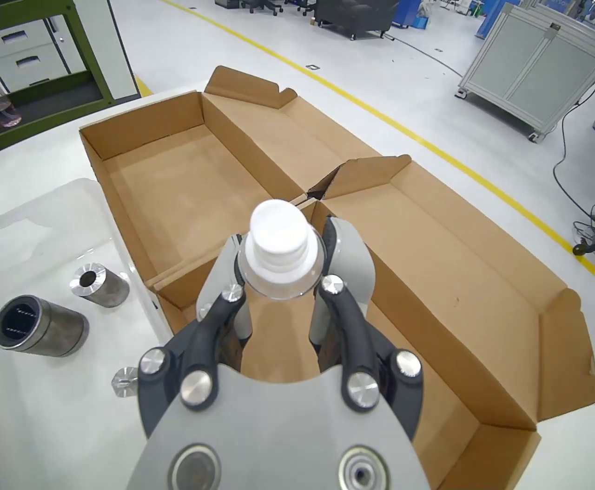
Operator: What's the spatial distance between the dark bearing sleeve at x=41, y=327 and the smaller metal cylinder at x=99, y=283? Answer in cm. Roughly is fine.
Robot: 6 cm
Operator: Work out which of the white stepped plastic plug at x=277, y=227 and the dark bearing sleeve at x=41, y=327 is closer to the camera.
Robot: the white stepped plastic plug
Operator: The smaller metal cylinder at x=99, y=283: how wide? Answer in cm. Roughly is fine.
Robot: 4 cm
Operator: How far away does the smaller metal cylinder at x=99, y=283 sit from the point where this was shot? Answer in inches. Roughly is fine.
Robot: 9 in
